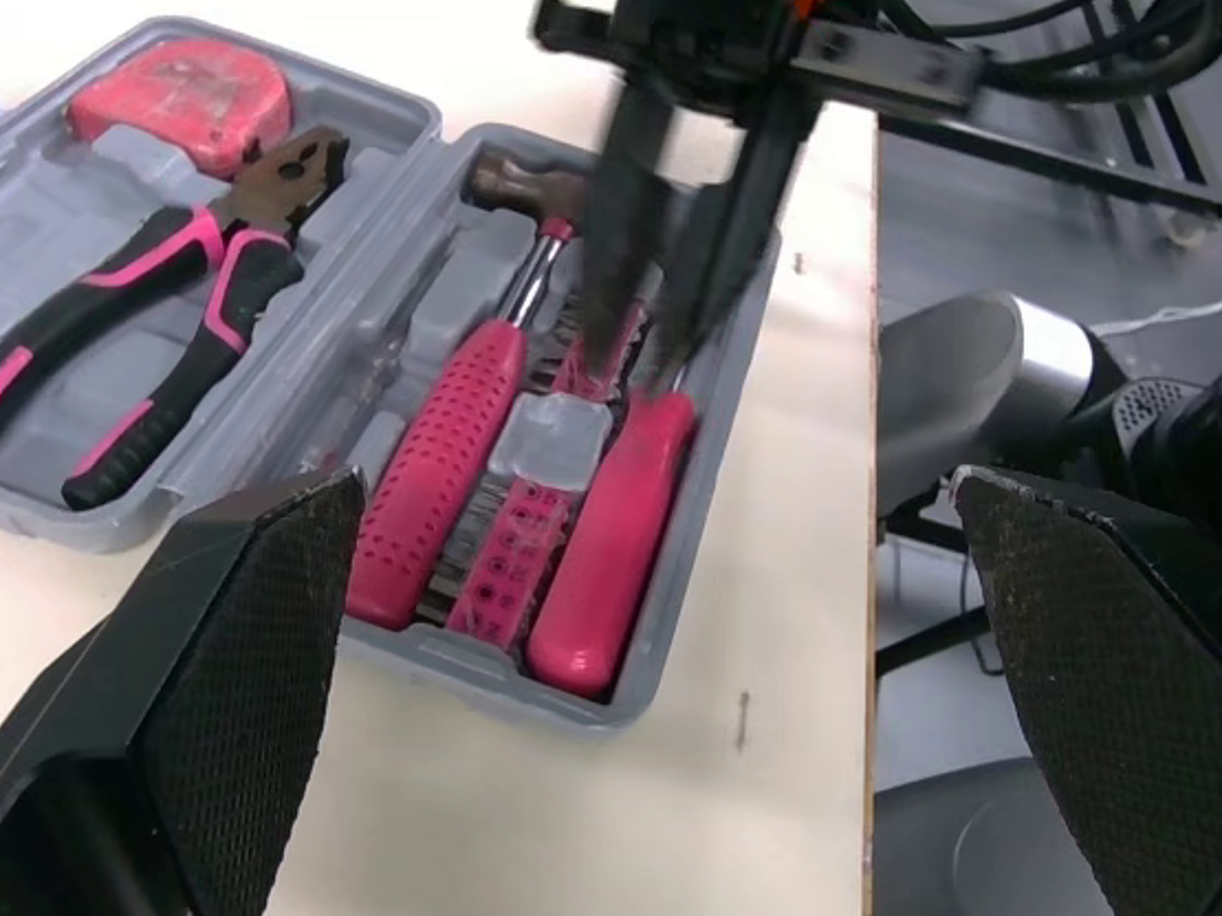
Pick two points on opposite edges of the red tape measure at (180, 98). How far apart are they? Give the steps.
Actual size: about 6.3 cm
Opposite edges: (99, 76), (288, 128)
Apparent size = sqrt((288 - 99)^2 + (128 - 76)^2) = 196 px
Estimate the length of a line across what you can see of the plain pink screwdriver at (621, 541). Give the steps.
Actual size: about 2.2 cm
Opposite edges: (576, 525), (657, 554)
Apparent size = sqrt((657 - 576)^2 + (554 - 525)^2) = 86 px
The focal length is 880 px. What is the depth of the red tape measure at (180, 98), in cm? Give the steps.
Distance from the camera = focal length * actual size / apparent size = 880 * 6.3 / 196 = 28.3 cm
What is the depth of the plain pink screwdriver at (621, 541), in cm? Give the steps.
Distance from the camera = focal length * actual size / apparent size = 880 * 2.2 / 86 = 22.5 cm
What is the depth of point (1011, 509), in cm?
9.2
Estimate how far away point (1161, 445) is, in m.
0.32
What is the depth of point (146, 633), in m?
0.06
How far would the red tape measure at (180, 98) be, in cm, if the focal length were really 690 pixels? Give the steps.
Distance from the camera = focal length * actual size / apparent size = 690 * 6.3 / 196 = 22.2 cm
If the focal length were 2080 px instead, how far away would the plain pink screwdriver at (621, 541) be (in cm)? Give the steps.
Distance from the camera = focal length * actual size / apparent size = 2080 * 2.2 / 86 = 53.2 cm
